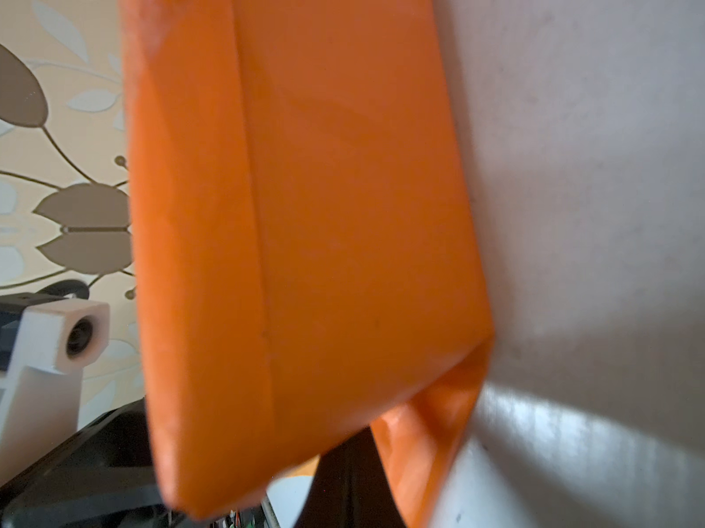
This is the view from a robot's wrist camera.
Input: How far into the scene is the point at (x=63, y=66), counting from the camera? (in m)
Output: I'd estimate 0.488m.
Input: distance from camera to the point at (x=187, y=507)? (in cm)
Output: The point at (x=187, y=507) sits about 5.3cm away.
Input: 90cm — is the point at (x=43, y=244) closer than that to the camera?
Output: Yes.
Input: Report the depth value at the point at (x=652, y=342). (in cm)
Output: Somewhere near 5.6cm.
